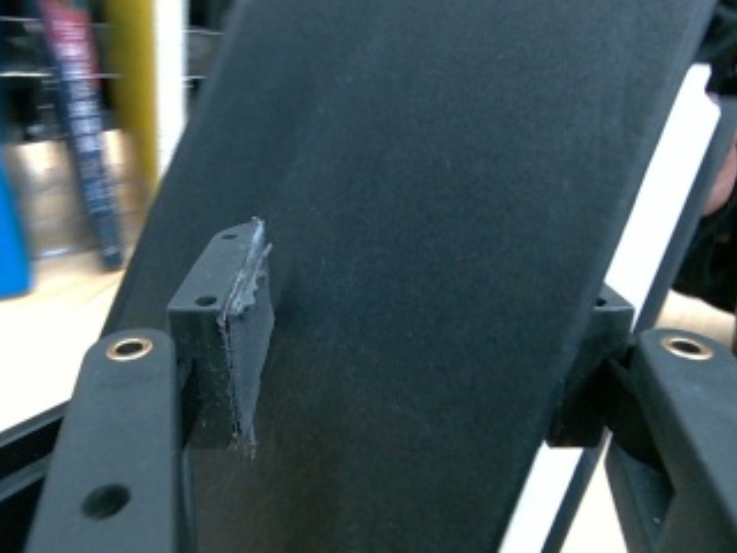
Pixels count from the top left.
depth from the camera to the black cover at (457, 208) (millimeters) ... 90
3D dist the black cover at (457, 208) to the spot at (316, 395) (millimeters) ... 46
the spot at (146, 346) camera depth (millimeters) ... 74
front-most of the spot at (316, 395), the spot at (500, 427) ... spot at (500, 427)
